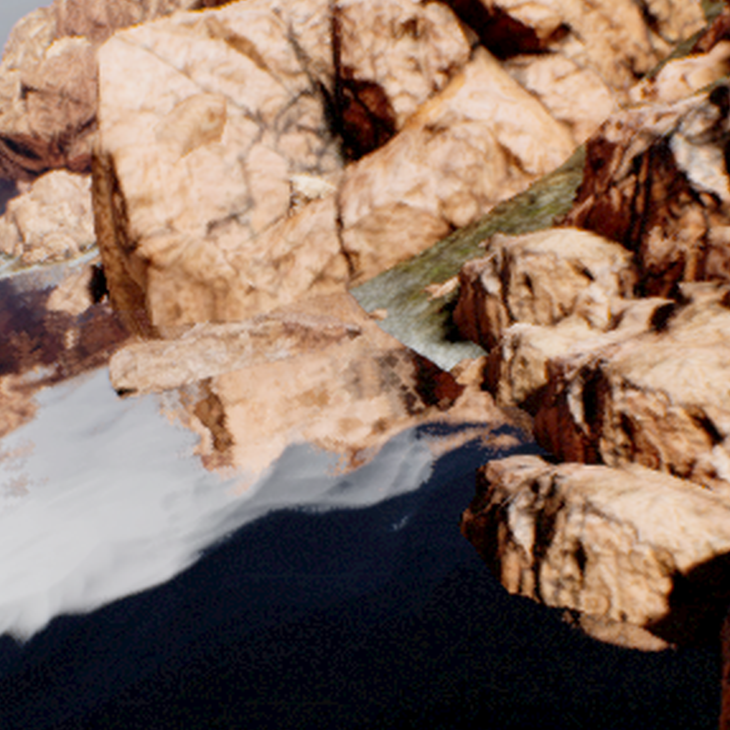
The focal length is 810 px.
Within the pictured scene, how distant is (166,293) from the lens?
54738 mm

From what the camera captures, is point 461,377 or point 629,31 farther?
point 629,31

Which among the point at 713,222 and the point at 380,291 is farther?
the point at 380,291

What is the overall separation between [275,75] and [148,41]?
31.7 feet

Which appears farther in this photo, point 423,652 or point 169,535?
point 169,535

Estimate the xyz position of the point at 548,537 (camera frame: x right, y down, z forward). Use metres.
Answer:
(4.07, 3.98, 18.70)

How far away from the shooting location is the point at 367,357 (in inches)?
1528

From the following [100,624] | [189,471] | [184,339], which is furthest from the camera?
[184,339]

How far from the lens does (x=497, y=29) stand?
60151mm

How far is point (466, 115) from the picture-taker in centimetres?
5632

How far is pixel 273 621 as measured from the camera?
19.3 m

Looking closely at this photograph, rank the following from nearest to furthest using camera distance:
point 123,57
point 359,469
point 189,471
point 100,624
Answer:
point 100,624, point 359,469, point 189,471, point 123,57

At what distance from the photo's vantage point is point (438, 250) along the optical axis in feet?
166

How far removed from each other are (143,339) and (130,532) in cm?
2869

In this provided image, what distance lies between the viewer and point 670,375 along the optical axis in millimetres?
21788

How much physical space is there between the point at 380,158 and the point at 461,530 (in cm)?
4118

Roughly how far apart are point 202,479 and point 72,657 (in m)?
9.96

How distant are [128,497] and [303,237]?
31294 millimetres

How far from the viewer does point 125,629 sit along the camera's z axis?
20033 millimetres

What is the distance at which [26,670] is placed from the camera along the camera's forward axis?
18975mm

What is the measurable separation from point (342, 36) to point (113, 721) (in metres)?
54.5

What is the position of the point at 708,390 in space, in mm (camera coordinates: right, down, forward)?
(8335, 731, 21148)

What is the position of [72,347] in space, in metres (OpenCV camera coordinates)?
(-20.33, -1.17, 54.76)
